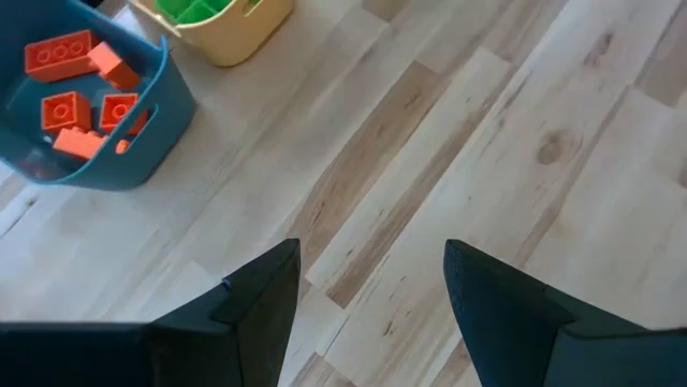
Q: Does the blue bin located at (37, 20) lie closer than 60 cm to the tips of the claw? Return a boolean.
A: True
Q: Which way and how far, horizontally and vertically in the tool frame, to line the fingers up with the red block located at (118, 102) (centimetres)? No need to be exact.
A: Left: 23 cm, up: 3 cm.
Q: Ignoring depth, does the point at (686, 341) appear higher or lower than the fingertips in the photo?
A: Lower.
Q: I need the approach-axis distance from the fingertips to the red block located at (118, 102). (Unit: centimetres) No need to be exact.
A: 24 cm.
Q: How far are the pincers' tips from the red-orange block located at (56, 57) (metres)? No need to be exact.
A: 0.41 m.
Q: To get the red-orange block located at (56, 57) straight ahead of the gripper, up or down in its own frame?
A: Up.
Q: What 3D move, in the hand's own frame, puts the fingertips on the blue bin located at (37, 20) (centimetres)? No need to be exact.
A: Left: 32 cm, up: 10 cm, forward: 28 cm.
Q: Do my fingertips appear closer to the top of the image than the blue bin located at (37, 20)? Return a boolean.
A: False.
